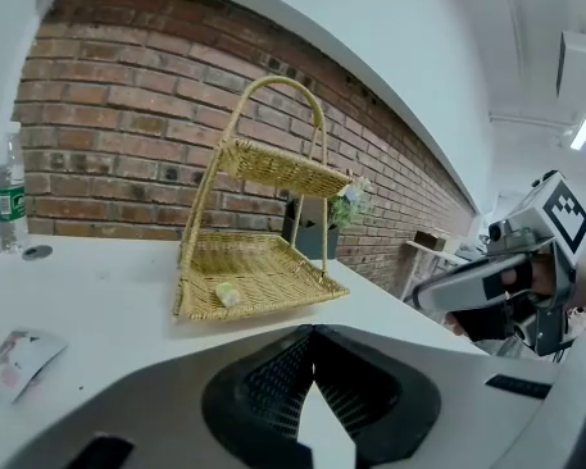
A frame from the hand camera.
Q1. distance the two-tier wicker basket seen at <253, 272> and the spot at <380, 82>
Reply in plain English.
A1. From the two-tier wicker basket seen at <253, 272> to the spot at <380, 82> it is 81.3cm.

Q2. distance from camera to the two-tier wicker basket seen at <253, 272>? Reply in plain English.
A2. The two-tier wicker basket seen at <253, 272> sits 34.8cm from the camera.

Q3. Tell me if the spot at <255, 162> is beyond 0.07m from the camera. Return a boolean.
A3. true

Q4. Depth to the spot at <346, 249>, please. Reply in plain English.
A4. From the viewpoint of this photo, the spot at <346, 249> is 98.4cm away.

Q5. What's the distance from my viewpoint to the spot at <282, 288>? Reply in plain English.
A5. The distance between the lens and the spot at <282, 288> is 31.4cm.

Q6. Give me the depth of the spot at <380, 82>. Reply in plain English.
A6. In this image, the depth of the spot at <380, 82> is roughly 59.1cm.

